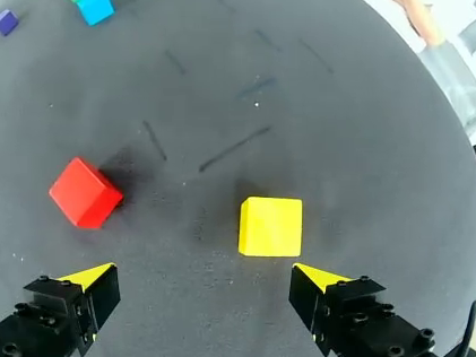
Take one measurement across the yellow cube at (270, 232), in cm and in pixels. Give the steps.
True span ≈ 3.1 cm
Edge pixels: (270, 197), (270, 257)
Apparent span = 257 - 197 = 60 px
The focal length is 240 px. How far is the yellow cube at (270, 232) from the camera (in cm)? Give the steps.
Depth = focal length * true span / apparent span = 240 * 3.1 / 60 = 12.4 cm
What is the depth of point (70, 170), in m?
0.124
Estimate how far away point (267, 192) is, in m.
0.153
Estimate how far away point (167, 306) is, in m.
0.136
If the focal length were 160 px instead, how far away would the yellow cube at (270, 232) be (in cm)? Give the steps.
Depth = focal length * true span / apparent span = 160 * 3.1 / 60 = 8.3 cm
